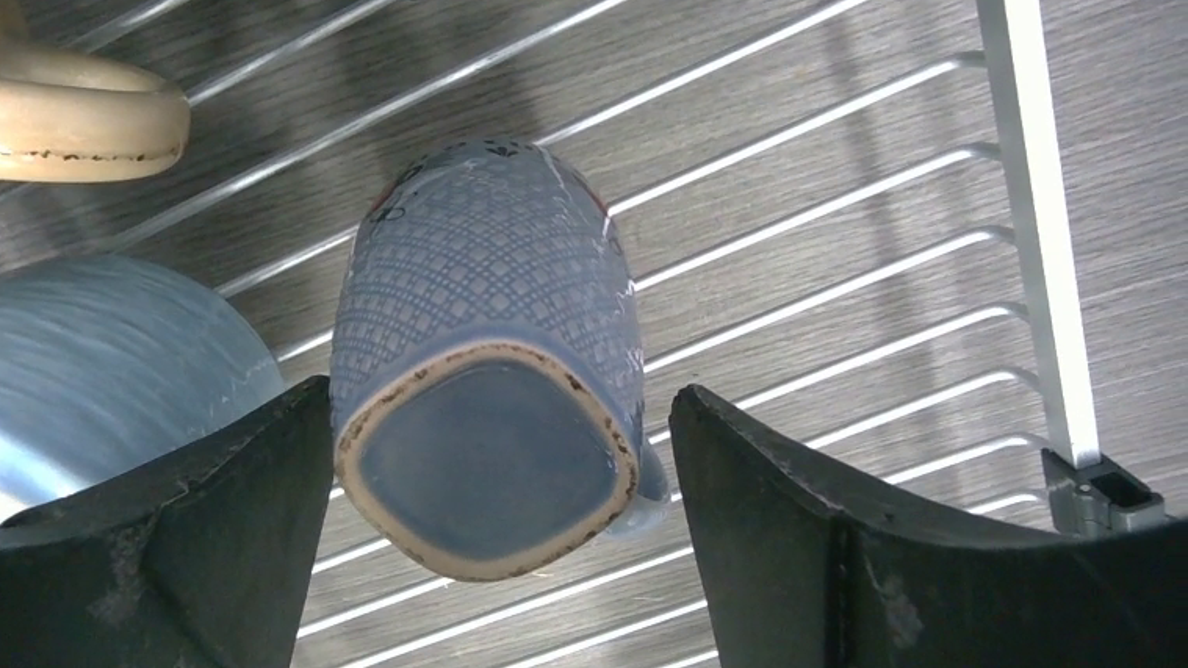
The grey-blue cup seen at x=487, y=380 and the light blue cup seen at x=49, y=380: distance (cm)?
7.7 cm
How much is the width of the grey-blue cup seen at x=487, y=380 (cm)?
5.5 cm
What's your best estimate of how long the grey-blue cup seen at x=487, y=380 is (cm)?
8.4 cm
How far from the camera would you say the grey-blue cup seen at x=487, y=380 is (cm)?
10.2 cm
